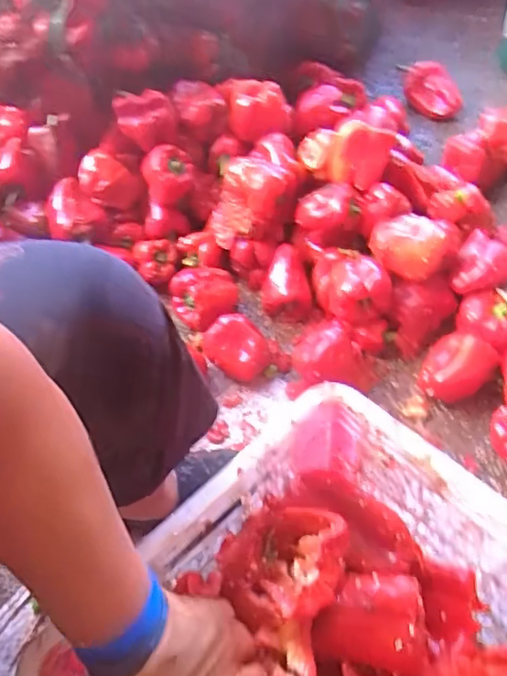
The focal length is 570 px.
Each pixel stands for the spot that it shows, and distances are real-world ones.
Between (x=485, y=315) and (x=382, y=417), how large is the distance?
0.406 metres

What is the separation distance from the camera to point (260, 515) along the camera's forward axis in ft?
1.790

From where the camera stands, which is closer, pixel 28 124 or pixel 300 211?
pixel 300 211

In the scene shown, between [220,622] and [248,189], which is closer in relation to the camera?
[220,622]

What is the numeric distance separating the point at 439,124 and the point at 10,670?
1.200m

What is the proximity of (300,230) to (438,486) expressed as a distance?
526 mm

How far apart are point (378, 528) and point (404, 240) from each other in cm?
46.3

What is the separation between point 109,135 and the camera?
0.953 m

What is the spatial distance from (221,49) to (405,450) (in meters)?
0.865

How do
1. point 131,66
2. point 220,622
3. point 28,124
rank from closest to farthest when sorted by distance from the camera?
1. point 220,622
2. point 131,66
3. point 28,124

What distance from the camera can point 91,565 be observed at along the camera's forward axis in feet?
1.146

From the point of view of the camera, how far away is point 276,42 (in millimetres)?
1277

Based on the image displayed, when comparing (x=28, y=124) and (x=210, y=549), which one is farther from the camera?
(x=28, y=124)

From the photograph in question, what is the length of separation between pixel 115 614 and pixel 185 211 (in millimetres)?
747

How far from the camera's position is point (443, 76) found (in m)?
1.222

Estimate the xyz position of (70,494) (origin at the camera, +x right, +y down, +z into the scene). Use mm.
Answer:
(-104, 89, 327)

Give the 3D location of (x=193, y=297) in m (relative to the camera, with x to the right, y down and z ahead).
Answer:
(-0.089, -0.060, 0.876)

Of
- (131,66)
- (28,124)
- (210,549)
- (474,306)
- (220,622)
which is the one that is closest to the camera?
(220,622)

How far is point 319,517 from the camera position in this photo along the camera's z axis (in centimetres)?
52.4

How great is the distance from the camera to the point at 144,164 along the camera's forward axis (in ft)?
3.089

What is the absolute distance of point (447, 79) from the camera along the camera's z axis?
4.016 feet

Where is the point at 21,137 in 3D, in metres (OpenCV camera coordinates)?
(-0.401, -0.345, 1.042)

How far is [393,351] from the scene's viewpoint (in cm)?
88.1
